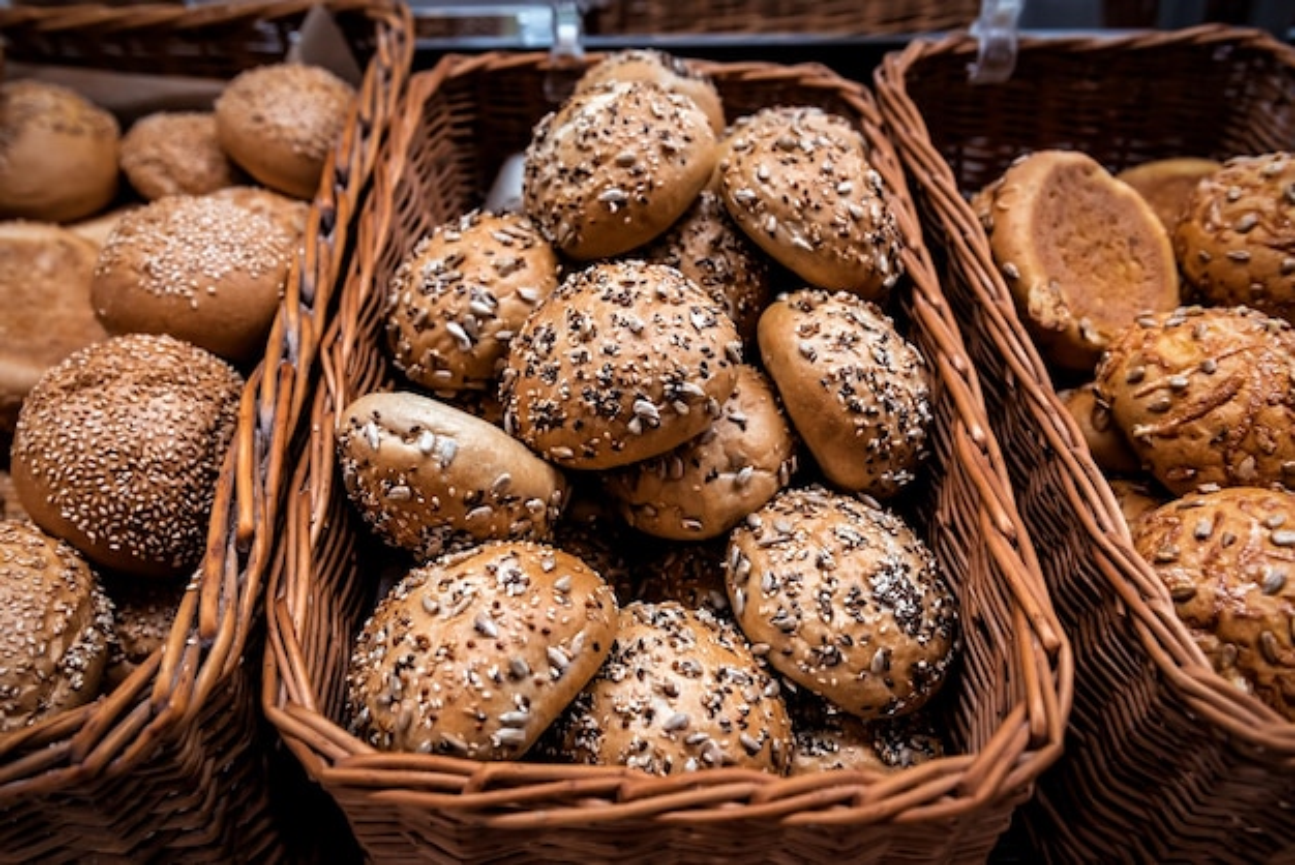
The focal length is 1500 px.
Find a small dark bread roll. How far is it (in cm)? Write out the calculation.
Pixel: (478, 650)
Edges: (350, 717), (609, 586)
Span in the image = √((609 − 350)² + (717 − 586)²) = 290 px
True span ≈ 9.8 cm
Depth = focal length × true span ÷ span in the image = 1500 × 9.8 ÷ 290 = 50.7 cm
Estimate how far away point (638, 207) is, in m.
0.598
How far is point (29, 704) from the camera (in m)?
0.528
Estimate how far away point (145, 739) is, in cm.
47.4
